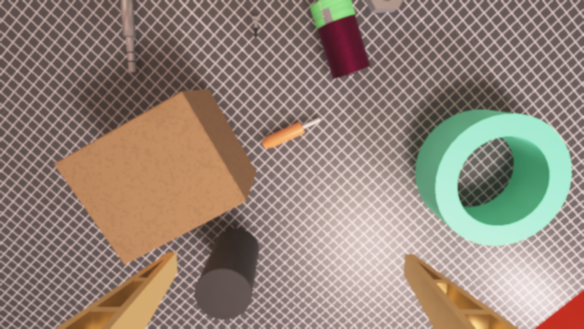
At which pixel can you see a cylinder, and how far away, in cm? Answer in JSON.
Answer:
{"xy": [228, 275], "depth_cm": 27.7}

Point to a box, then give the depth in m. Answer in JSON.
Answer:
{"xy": [161, 174], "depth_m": 0.249}

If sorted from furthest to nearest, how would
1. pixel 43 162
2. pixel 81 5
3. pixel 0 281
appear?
pixel 0 281, pixel 43 162, pixel 81 5

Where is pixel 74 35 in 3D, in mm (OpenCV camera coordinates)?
(-188, -111, 312)

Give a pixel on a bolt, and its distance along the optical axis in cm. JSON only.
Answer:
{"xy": [255, 25], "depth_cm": 30.7}

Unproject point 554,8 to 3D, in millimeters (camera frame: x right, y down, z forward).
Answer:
(227, -134, 312)

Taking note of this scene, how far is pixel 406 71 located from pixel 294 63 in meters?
0.100

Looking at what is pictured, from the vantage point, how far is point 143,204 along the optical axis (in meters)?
0.254

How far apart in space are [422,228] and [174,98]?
0.259 metres

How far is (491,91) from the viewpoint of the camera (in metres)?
0.327

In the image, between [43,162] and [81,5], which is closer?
[81,5]

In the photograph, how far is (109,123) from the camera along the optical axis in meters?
0.328

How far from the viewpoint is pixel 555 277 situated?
0.368m

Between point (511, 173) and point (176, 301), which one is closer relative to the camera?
point (511, 173)

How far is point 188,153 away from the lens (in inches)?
9.69

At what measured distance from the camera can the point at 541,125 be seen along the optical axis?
0.286 metres

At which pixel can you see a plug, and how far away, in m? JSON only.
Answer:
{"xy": [287, 133], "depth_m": 0.322}

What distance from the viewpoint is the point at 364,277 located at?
1.199ft

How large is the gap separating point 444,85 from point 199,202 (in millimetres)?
236

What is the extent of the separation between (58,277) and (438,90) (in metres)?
0.408

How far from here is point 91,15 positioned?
308mm

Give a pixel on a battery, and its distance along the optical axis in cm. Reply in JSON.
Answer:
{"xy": [339, 37], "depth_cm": 28.4}
